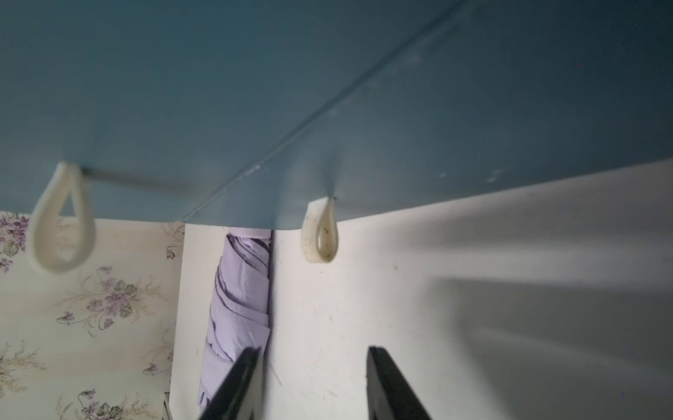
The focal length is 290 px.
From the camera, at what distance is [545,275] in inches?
3.41

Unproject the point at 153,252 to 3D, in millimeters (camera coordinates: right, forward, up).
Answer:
(-393, 591, -85)

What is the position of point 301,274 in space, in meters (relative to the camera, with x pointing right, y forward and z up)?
(-0.023, 0.188, -0.038)

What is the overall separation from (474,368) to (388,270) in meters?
0.04

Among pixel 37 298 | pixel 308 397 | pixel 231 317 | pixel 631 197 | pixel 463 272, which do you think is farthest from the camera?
pixel 37 298

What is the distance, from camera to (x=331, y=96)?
0.144 ft

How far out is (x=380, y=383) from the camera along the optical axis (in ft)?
0.26

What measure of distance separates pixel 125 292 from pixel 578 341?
689 mm

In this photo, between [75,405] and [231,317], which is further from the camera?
[75,405]

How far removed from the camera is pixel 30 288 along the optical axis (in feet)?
1.54

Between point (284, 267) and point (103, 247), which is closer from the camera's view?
point (284, 267)

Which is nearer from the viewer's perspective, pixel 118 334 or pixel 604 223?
pixel 604 223

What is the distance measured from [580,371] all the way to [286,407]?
0.534ft

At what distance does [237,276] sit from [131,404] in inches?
21.75

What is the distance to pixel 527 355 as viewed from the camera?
3.49 inches

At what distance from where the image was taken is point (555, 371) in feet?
0.27

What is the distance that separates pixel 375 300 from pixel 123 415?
0.66 meters

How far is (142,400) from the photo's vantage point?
550 millimetres

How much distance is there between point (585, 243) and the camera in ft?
0.26

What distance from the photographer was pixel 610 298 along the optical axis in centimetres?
7.7

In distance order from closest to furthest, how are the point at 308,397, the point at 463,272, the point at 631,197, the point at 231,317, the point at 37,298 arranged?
the point at 631,197, the point at 463,272, the point at 308,397, the point at 231,317, the point at 37,298

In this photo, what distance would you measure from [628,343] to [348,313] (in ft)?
0.32

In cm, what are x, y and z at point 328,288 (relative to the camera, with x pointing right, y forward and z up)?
(-0.6, 16.4, -4.0)
